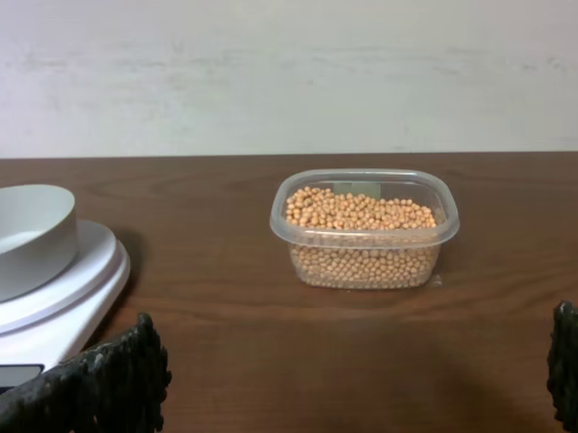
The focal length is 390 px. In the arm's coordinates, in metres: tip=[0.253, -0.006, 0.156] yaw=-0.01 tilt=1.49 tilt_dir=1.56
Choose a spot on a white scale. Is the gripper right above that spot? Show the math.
White scale: pixel (29, 331)
Spot straight below the gripper: below the picture
Error right in the picture ≈ -0.235 m
Error up in the picture ≈ 0.140 m
Picture right, in the arm's axes = (cos(yaw), sin(yaw)) = (cos(-0.01), sin(-0.01)) = (1.000, -0.010)
Picture up, in the arm's axes = (-sin(yaw), cos(yaw)) = (0.010, 1.000)
Move = error right * picture right + error up * picture up = -0.235 * (1.000, -0.010) + 0.140 * (0.010, 1.000) = (-0.234, 0.142) m
Target = tip + move = (0.253, -0.006) + (-0.234, 0.142) = (0.019, 0.136) m
Length of the move = sqrt((-0.234)^2 + 0.142^2) = 0.274 m
Lined up (within 0.02 m)? 0.274 >= 0.02, so no
